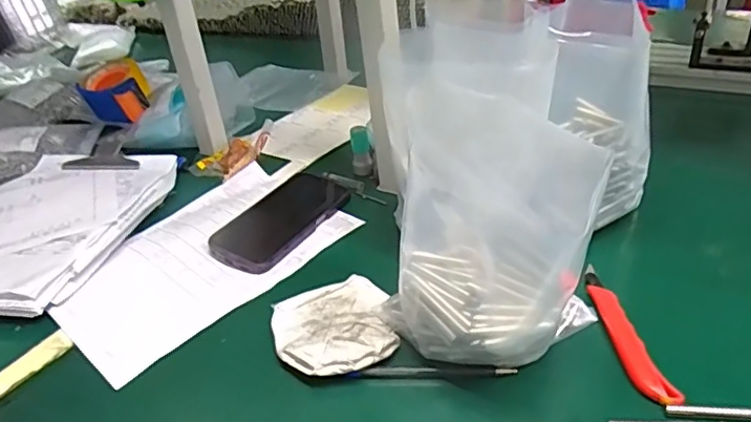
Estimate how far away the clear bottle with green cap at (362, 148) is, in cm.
73.9
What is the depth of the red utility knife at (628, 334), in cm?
47.2
